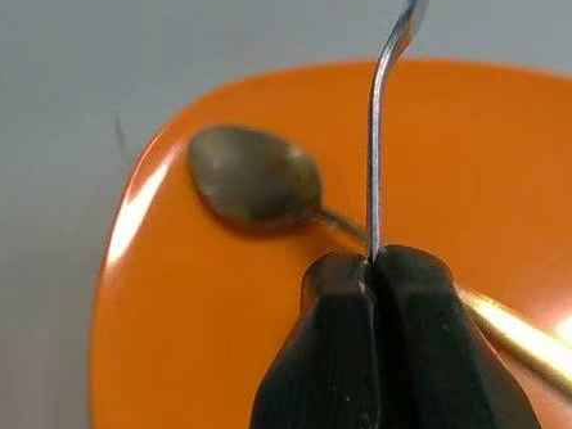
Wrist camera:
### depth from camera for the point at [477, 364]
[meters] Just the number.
0.063

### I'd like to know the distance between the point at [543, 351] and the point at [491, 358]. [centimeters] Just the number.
11.0

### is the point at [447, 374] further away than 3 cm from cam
yes

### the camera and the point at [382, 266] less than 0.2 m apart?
yes

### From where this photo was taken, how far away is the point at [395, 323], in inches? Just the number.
2.8

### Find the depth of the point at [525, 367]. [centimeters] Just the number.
15.9

